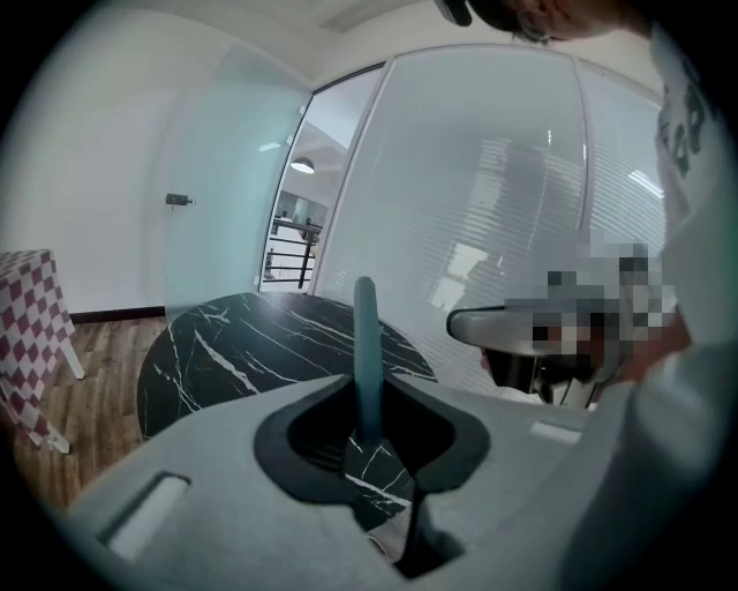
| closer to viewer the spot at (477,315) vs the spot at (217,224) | the spot at (477,315) |
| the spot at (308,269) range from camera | 2400 mm |
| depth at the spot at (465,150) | 544 mm |
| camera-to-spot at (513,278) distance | 505 mm |
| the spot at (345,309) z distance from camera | 769 mm |
